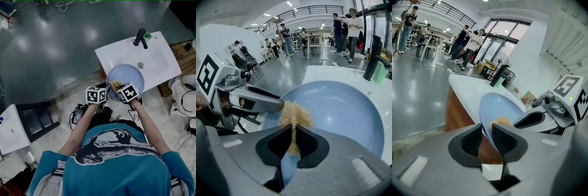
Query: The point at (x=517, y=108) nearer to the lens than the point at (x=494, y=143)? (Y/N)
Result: N
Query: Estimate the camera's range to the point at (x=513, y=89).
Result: Approximately 2.508m
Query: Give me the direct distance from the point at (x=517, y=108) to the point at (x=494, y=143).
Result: Approximately 0.187m
